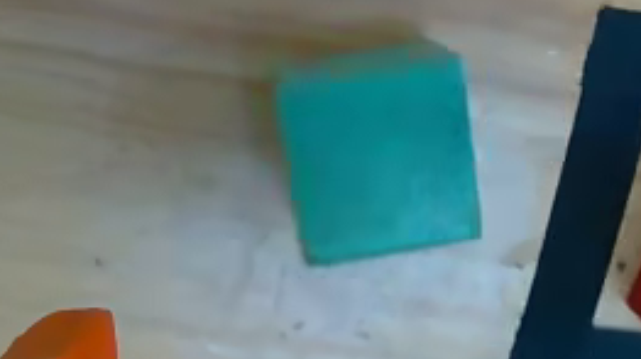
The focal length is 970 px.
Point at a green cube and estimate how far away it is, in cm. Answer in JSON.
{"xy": [380, 155], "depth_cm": 20.3}
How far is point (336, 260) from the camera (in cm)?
21.1
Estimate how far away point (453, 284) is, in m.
0.26
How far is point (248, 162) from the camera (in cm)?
24.3
